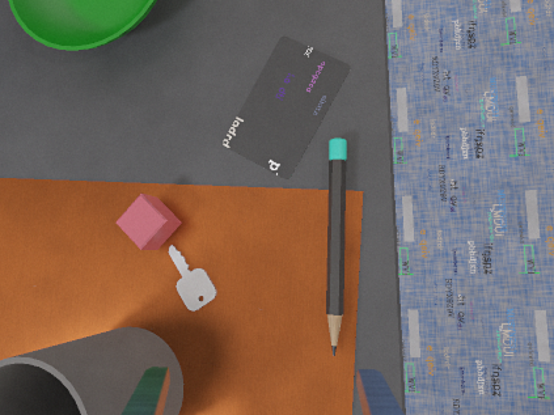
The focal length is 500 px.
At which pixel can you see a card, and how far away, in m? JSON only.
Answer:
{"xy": [286, 106], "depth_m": 0.334}

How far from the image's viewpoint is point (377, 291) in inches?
12.25

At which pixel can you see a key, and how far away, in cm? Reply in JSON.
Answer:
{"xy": [193, 283], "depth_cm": 33.2}

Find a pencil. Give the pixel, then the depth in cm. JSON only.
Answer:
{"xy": [335, 237], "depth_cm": 30.8}

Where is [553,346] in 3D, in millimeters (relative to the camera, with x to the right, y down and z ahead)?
(552, 278, 1026)

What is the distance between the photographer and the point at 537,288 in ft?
3.417

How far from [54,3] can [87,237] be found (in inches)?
7.19

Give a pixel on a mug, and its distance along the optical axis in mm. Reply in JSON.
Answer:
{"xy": [50, 406], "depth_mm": 309}

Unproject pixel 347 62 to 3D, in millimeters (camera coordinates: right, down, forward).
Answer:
(46, -96, 329)

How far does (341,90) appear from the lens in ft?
1.076

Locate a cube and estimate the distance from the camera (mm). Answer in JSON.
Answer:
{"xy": [148, 223], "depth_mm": 318}

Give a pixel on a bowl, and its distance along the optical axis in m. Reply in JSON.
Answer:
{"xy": [81, 3], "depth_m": 0.373}

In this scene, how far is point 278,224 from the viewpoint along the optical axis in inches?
12.88

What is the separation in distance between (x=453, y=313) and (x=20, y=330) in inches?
36.02

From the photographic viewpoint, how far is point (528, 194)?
3.483ft

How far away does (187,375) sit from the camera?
330 mm

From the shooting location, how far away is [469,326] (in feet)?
3.480

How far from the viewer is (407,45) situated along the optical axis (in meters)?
1.143
